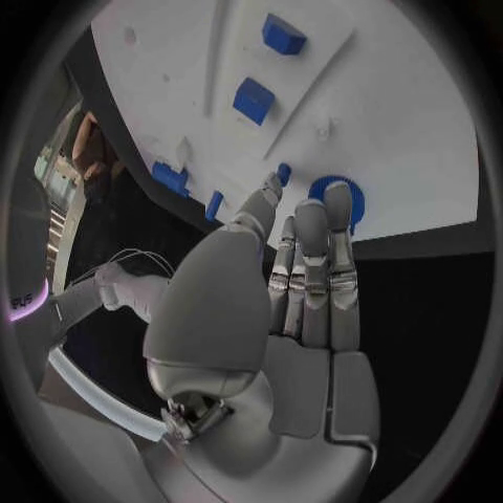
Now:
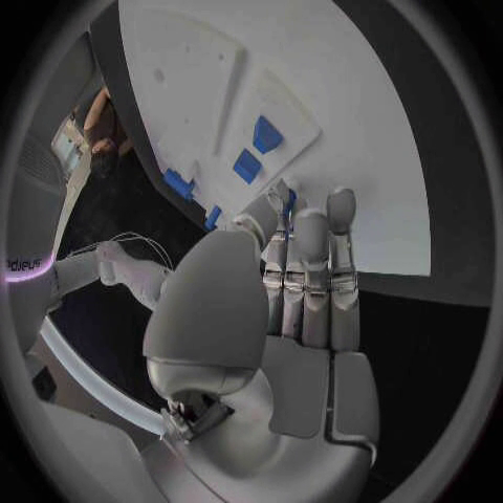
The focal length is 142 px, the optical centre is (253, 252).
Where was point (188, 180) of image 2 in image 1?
[179, 170]
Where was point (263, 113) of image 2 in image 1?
[272, 12]
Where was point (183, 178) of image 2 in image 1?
[174, 169]
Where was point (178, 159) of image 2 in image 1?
[164, 144]
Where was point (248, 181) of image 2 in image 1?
[258, 120]
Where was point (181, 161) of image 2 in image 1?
[168, 146]
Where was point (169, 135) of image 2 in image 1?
[149, 115]
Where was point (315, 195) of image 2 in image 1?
[351, 131]
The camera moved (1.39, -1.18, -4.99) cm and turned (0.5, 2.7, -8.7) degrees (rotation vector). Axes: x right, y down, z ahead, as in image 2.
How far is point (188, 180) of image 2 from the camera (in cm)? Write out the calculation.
Same point in image 1: (179, 170)
Lens distortion: too large to triangulate
Estimated depth: about 22.7 cm
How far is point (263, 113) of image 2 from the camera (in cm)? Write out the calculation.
Same point in image 1: (272, 12)
Lens distortion: too large to triangulate
Estimated depth: about 8.0 cm
